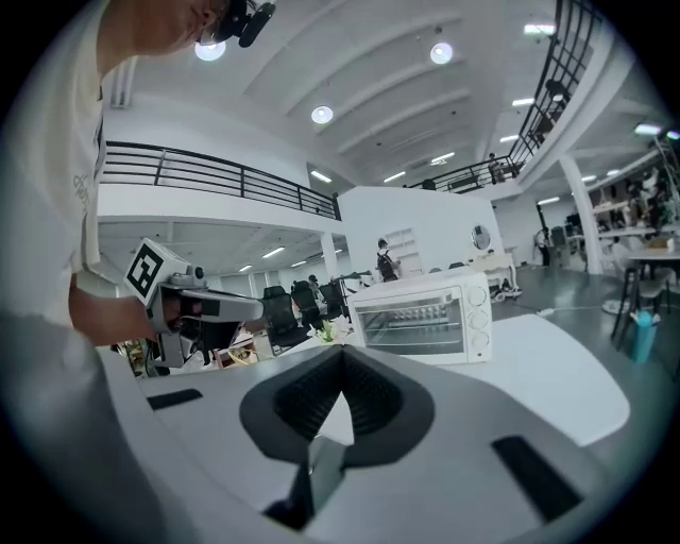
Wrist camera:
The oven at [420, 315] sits 0.64 m from the camera.
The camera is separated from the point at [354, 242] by 4.70 m.
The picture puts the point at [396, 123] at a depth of 4.43 m.
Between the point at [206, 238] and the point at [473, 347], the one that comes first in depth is the point at [473, 347].
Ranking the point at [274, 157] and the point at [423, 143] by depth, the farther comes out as the point at [423, 143].
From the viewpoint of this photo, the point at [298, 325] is 2.41 m away.
